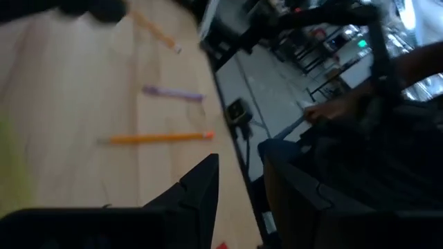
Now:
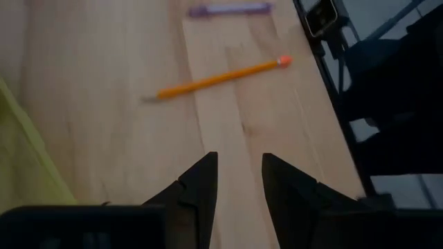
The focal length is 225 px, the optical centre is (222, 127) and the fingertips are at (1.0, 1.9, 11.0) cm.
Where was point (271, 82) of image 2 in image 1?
[197, 148]
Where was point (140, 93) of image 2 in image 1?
[97, 137]
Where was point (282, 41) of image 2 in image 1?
[209, 122]
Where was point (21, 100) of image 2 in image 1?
out of view
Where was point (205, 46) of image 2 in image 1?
[152, 114]
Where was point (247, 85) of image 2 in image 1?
[179, 146]
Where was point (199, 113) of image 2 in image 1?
[139, 160]
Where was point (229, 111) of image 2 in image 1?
[162, 162]
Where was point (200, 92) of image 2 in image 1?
[142, 145]
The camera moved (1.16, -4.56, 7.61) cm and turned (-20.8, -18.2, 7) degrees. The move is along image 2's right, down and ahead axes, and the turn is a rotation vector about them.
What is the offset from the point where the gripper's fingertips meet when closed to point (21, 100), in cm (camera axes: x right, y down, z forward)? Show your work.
In image 1: out of view, so can't triangulate
Estimated depth ~ 17.4 cm
Right of the camera ~ -15.8 cm
Down from the camera ~ -2.1 cm
Offset = (right, down, depth) - fingertips = (-15.8, -2.1, 17.4) - (1.0, 1.9, 11.0) = (-16.8, -4.0, 6.4) cm
If I closed now, would that point be between the fingertips? no
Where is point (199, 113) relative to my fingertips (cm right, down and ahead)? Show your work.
In image 1: (139, 160)
Lens distortion: small
With the camera's turn undone = (139, 160) rotated by (20.8, 18.2, -7) degrees = (214, 82)
Shift in y = 82 - 113 = -31 px
Pixels from centre = 82 - 127 = -45 px
Depth = (focal length * move down - pixels from centre * move ahead) / shift = (225 * (-4.56) - (-45) * 7.61) / (-31) = (-1026 - (-342.45)) / (-31) = -683.55 / (-31) = 22.0 cm
Right of the camera ~ -2.4 cm
Down from the camera ~ -1.3 cm
Offset = (right, down, depth) - fingertips = (-2.4, -1.3, 22.0) - (1.0, 1.9, 11.0) = (-3.4, -3.2, 11.0) cm
If I closed now, would that point be between the fingertips? no
